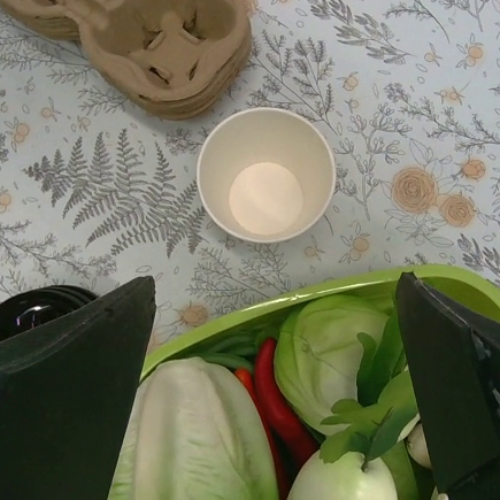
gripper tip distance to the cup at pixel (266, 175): 23.8 cm
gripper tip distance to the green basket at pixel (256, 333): 17.5 cm
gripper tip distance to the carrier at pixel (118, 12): 27.2 cm
